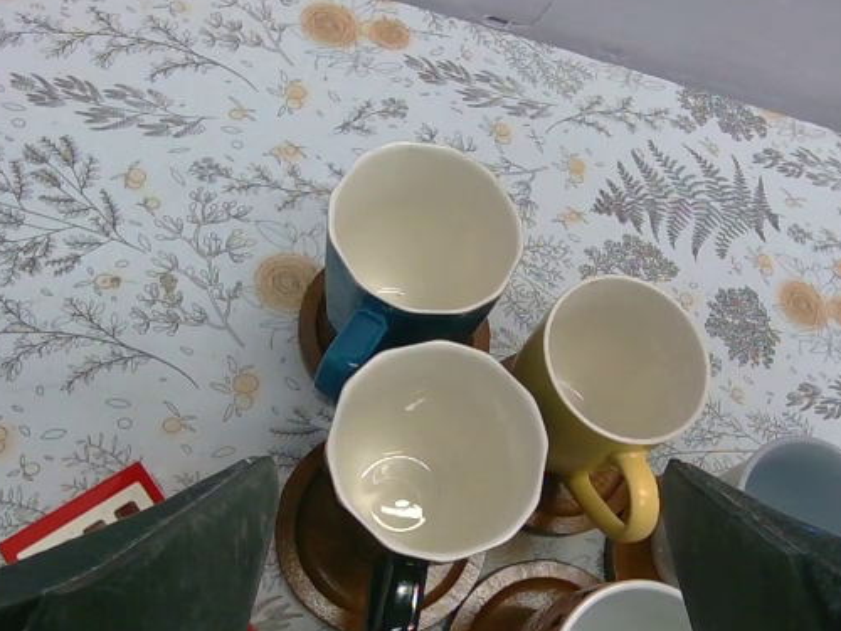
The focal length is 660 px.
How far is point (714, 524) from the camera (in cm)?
11.9
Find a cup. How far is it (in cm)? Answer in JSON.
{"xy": [424, 246], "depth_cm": 31.1}
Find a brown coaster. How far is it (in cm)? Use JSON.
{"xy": [517, 591], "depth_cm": 34.5}
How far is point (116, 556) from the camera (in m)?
0.088
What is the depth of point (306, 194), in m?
0.401
